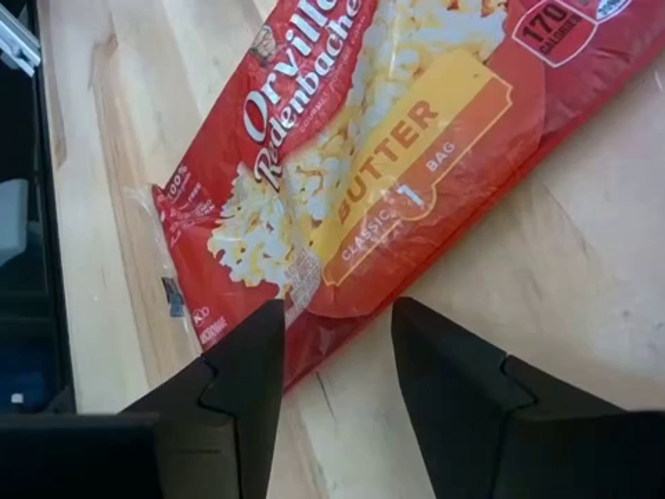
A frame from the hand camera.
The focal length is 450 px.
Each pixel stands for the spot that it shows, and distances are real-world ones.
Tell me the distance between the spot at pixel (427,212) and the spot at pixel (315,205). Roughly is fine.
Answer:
3 centimeters
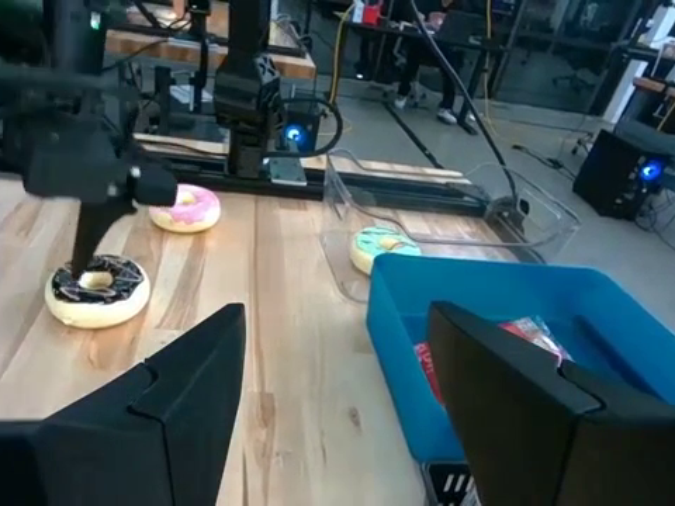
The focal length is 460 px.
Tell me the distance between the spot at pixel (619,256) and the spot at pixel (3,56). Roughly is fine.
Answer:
303 centimeters
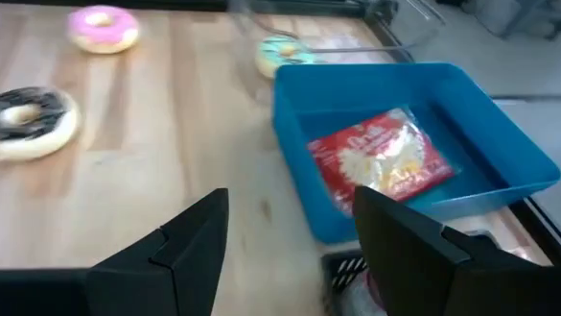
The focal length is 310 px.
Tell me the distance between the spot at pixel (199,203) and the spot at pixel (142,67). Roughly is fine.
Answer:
36 centimeters
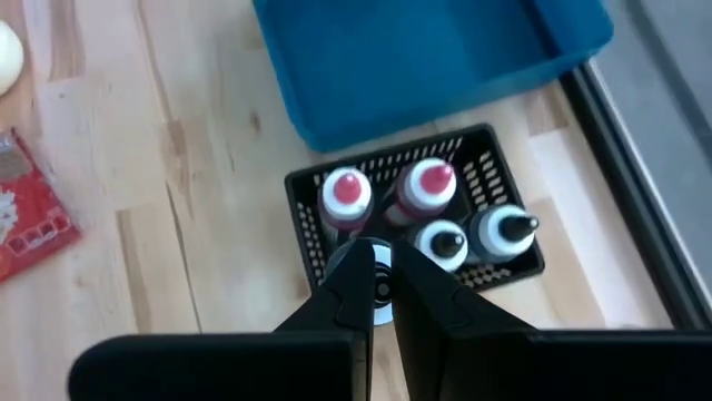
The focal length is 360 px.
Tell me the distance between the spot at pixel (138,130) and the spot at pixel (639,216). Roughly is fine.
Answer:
43 centimeters
